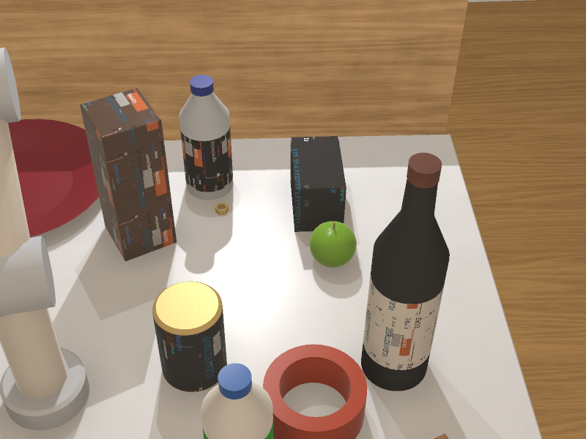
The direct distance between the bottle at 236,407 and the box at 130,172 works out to 35.7 cm.
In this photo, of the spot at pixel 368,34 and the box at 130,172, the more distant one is the spot at pixel 368,34.
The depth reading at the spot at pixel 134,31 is 118.8 cm.
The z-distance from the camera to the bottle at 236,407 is 73.5 cm.
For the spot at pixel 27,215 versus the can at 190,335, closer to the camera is the can at 190,335.
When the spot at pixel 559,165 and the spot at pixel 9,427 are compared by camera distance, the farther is the spot at pixel 559,165.
